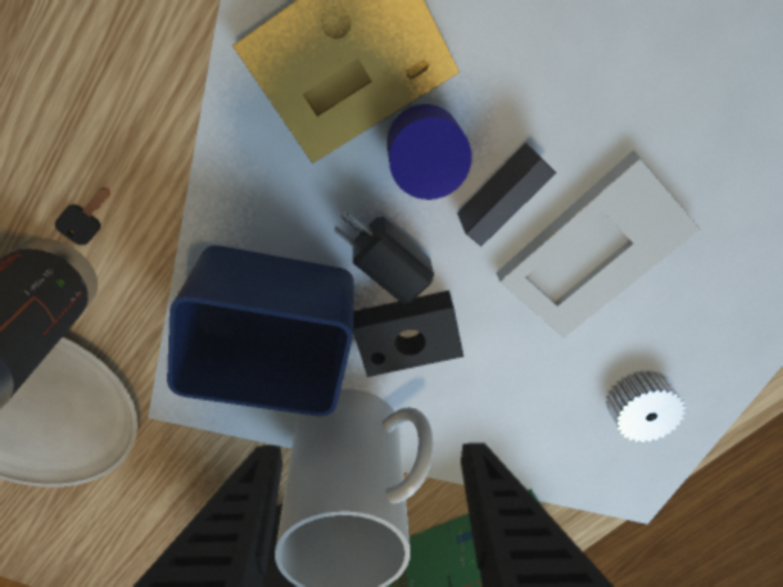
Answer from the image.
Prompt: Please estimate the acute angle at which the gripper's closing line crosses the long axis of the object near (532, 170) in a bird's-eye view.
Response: 50 degrees.

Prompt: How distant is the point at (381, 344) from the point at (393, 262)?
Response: 6.8 centimetres.

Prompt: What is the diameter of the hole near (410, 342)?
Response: 2.1 centimetres.

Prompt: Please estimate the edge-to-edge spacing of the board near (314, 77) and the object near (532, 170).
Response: 5.9 centimetres.

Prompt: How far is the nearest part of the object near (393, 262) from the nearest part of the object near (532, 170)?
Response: 3.1 centimetres.

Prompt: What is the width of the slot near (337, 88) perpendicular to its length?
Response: 1.4 centimetres.

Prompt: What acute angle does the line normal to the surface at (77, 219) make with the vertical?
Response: 1 degree.

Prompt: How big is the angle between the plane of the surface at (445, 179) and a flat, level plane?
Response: 0 degrees.

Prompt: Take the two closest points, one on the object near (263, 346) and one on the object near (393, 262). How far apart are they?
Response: 1.6 centimetres.

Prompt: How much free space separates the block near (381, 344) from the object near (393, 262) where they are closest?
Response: 1.4 centimetres.

